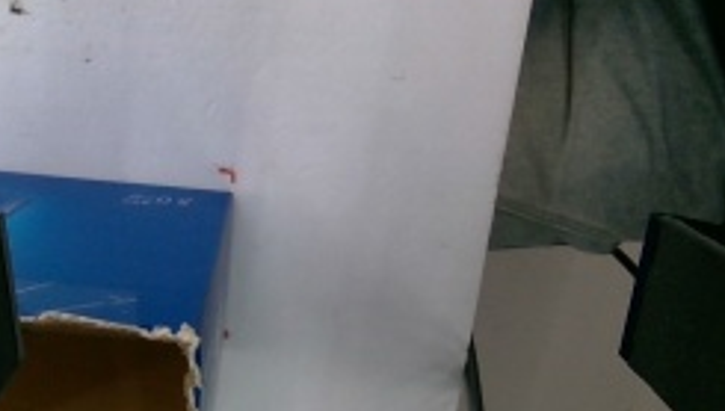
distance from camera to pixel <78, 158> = 0.32 meters
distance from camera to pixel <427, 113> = 0.34 meters
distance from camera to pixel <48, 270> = 0.21 meters
